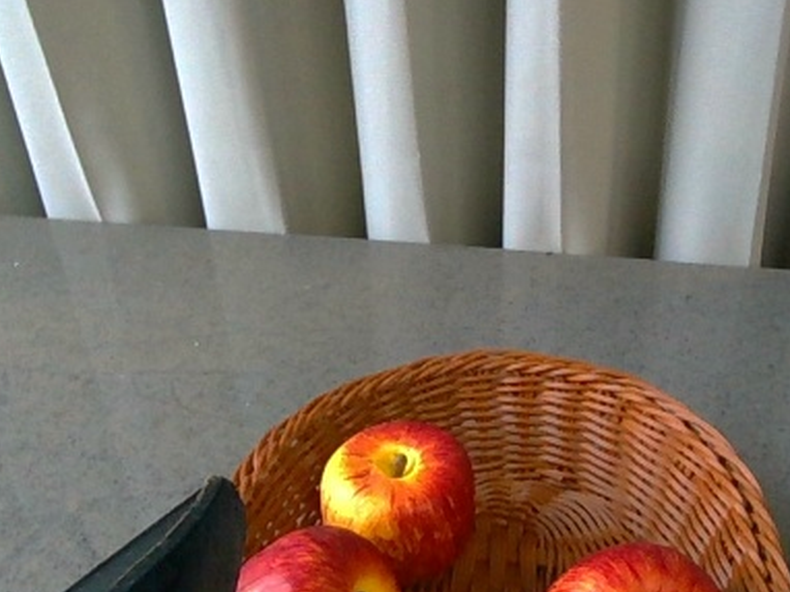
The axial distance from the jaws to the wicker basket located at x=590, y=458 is 26.2cm.
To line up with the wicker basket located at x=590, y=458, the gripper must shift right.
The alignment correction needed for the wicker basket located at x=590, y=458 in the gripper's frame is 4.2cm right and 20.1cm down.
